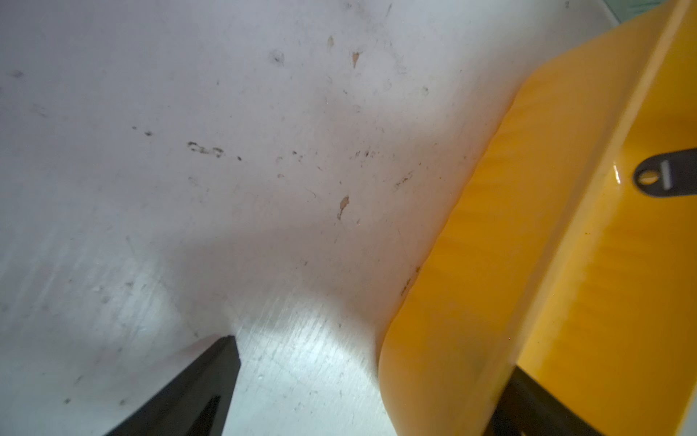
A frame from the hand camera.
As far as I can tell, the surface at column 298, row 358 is 11.5cm from the camera.
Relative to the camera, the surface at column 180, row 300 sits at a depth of 9.5cm.
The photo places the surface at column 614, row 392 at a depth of 14.7cm.
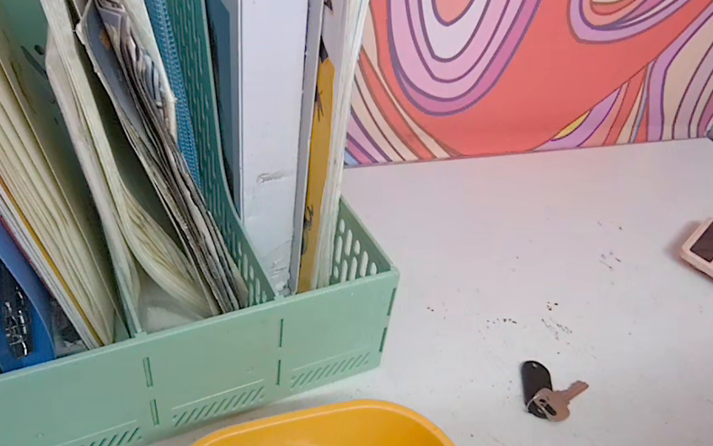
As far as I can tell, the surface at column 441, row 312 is 47.7cm from the camera.
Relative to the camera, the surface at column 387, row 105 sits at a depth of 64.2cm.
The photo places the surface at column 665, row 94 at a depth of 78.4cm.
